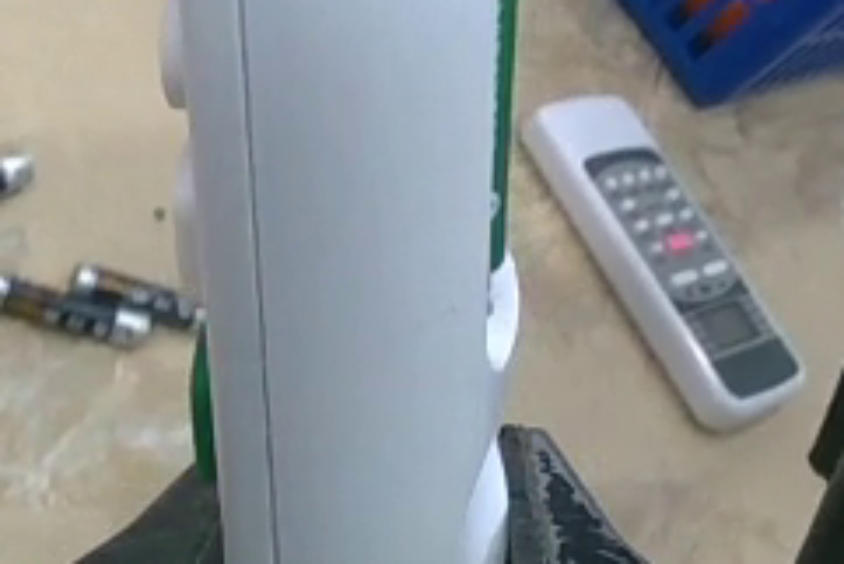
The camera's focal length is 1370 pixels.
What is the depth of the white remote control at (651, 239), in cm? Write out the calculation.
Actual size: about 13.2 cm
Opposite edges: (564, 102), (761, 413)
Size in pixels = sqrt((761 - 564)^2 + (413 - 102)^2) = 368 px
Depth = focal length * actual size / size in pixels = 1370 * 13.2 / 368 = 49.1 cm
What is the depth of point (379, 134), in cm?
7.8
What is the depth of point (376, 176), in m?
0.079
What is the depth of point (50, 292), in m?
0.349
